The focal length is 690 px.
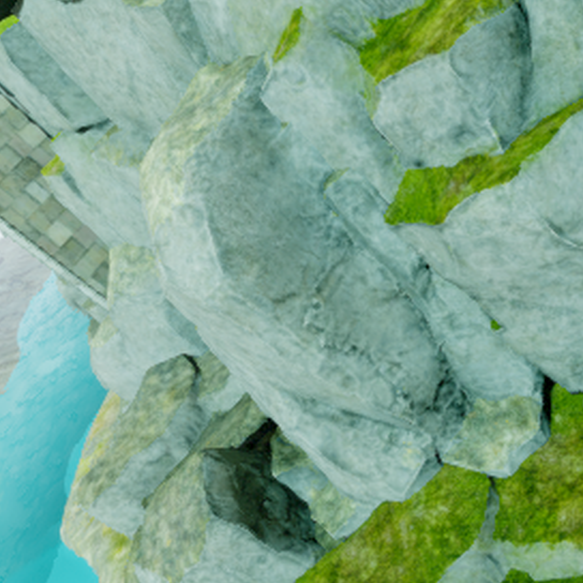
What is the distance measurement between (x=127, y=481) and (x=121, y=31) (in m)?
7.02

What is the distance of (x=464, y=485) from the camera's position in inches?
325

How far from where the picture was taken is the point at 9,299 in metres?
64.9

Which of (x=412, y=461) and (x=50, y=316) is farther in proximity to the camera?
(x=50, y=316)

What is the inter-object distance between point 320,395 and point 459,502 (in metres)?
2.19

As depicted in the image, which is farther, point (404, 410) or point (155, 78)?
point (155, 78)

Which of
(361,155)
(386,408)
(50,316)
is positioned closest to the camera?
(361,155)

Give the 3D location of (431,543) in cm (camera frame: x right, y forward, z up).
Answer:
(172, 799, -309)

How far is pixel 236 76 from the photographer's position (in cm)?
822

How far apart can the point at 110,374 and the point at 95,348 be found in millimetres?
725

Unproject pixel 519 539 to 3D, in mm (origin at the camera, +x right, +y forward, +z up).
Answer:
(2702, 7554, -2945)

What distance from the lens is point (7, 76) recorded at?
13567 mm

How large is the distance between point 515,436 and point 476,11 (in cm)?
489

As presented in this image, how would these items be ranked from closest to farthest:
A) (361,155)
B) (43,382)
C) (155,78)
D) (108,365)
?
(361,155) < (155,78) < (108,365) < (43,382)

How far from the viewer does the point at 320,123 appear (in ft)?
25.0

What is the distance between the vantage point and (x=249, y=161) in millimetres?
7661

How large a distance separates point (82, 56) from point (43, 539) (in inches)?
1063

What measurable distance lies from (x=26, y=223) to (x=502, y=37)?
486 inches

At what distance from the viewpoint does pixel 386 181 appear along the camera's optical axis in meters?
7.65

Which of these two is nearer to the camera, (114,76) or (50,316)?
(114,76)

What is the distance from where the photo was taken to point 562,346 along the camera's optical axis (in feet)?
25.0

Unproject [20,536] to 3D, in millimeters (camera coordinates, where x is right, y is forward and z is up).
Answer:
(-12114, 34555, -11589)

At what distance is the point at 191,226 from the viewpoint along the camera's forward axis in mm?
7359
